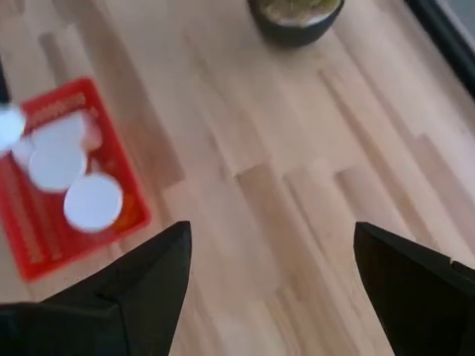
The basket at column 25, row 237 closer than 20 cm to the fingertips? Answer yes or no.
=> No
